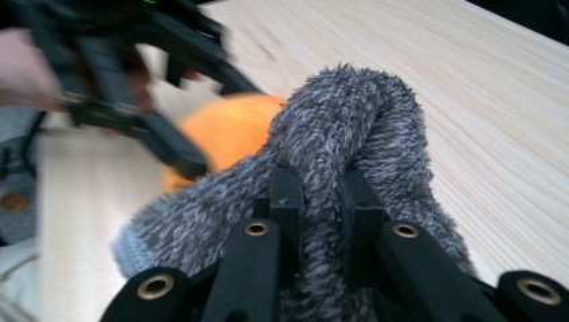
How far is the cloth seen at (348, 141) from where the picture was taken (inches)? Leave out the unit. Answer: 3.5
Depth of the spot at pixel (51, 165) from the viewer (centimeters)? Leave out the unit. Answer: 26.7
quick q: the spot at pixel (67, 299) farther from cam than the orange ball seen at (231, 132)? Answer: Yes.
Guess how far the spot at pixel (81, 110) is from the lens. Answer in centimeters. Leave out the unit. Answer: 13.5
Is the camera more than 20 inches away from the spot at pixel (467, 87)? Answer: No.
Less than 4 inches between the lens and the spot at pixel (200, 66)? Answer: No.
